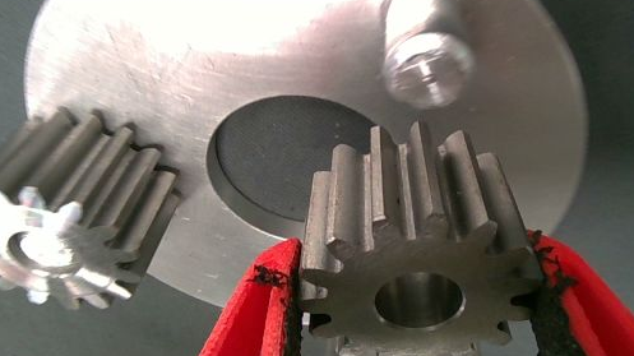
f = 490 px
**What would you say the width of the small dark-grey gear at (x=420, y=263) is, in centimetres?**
~3.6 cm

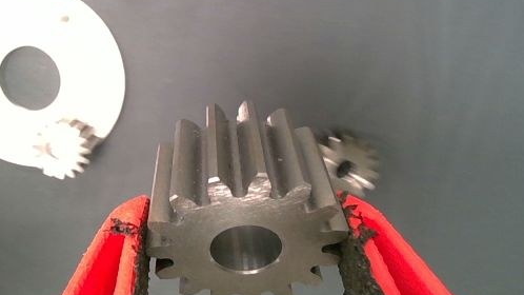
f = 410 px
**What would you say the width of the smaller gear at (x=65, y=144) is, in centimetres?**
~4.1 cm

